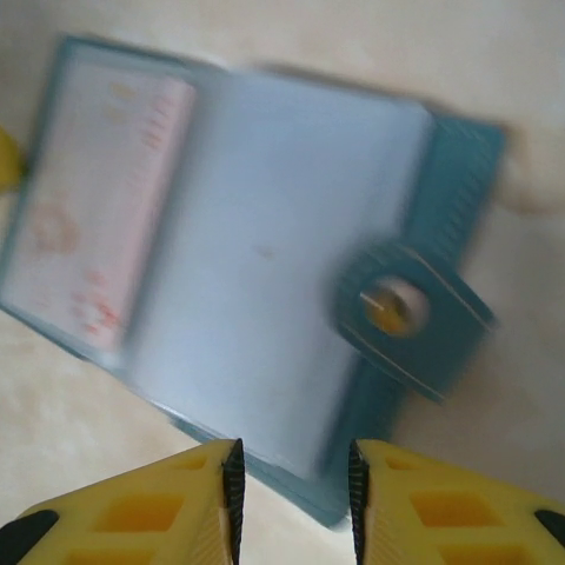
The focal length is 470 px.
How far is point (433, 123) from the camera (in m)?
0.11
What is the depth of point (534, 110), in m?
0.11
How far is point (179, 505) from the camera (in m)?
0.07
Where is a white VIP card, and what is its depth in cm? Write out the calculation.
Location: (99, 181)
Edge pixels: (56, 330), (133, 69)
Size in the image = sqrt((133 - 56)**2 + (330 - 69)**2) = 272 px
Real size ~ 9.0 cm
Depth = focal length * real size / size in the image = 470 * 9.0 / 272 = 15.6 cm
